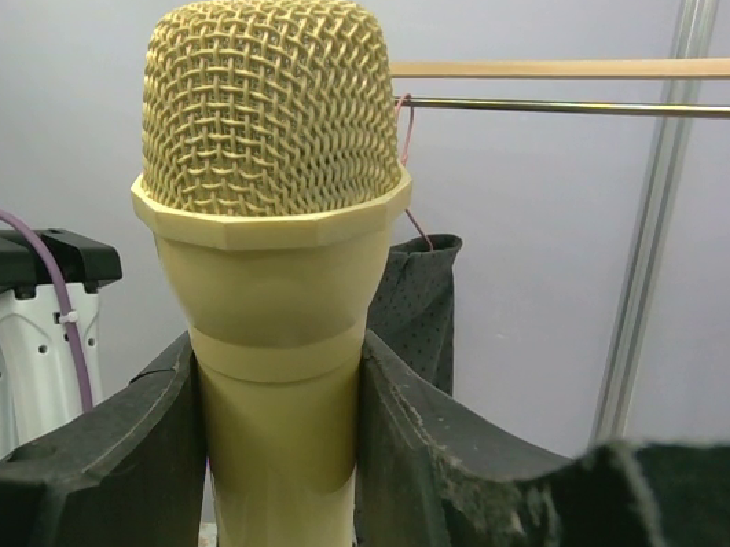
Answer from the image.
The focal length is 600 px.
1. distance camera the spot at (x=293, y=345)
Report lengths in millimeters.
101
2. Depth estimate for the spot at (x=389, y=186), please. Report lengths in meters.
0.098
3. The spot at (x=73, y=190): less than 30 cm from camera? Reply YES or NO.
NO
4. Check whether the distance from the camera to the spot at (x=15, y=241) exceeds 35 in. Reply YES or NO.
NO
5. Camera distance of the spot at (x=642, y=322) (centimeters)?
91.3
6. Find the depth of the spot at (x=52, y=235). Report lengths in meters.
0.398
